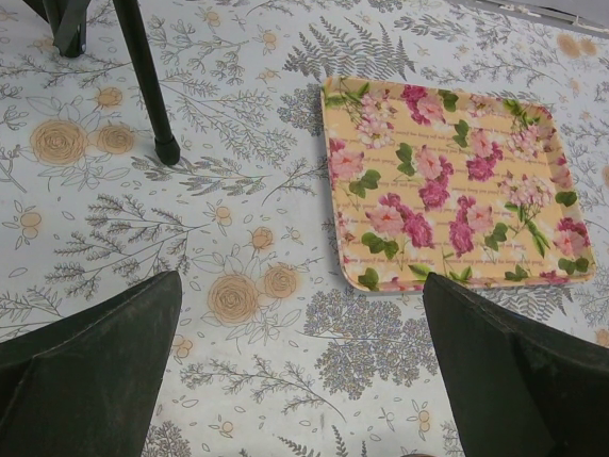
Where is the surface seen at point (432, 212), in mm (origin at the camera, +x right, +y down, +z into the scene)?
(125, -16, 408)

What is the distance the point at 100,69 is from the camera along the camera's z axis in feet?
1.157

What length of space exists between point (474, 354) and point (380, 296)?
0.264m

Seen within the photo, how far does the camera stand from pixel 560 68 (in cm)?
55.3

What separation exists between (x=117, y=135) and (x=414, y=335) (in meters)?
0.303

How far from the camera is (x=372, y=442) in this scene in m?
0.326

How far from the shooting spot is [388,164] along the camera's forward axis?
0.410 m

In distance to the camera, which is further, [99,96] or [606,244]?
[606,244]

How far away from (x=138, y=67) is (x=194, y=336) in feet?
0.620

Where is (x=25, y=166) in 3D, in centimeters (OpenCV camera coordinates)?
(-20.9, -4.6, 31.1)

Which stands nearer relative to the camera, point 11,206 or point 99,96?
point 11,206

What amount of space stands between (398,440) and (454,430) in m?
0.054

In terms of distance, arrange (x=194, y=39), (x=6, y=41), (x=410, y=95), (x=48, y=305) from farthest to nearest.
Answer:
(x=410, y=95)
(x=194, y=39)
(x=6, y=41)
(x=48, y=305)

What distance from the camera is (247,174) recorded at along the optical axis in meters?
0.365

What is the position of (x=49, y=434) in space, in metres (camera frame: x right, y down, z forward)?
(-0.045, 0.036, 0.073)

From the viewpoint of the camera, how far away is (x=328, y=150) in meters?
0.380

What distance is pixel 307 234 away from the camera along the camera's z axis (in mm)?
364

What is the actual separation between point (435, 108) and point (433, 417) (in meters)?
0.311

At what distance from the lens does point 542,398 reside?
0.249 ft

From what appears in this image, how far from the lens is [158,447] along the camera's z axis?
281mm

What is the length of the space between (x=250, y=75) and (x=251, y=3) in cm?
8.8

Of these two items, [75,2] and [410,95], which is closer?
[75,2]

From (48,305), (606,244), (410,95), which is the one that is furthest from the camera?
(606,244)
